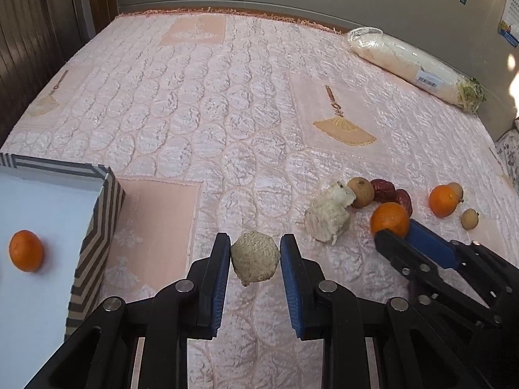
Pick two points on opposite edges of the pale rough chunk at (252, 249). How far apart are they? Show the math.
Actual size: about 2.8 cm
Opposite edges: (247, 230), (263, 281)
Size in pixels = sqrt((263 - 247)^2 + (281 - 230)^2) = 53 px
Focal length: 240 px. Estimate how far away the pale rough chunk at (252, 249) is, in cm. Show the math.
Distance = focal length * actual size / size in pixels = 240 * 2.8 / 53 = 12.7 cm
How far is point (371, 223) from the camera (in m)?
0.167
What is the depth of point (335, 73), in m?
0.315
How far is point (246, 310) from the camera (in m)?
0.141
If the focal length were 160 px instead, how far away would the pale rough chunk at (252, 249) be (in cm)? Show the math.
Distance = focal length * actual size / size in pixels = 160 * 2.8 / 53 = 8.5 cm
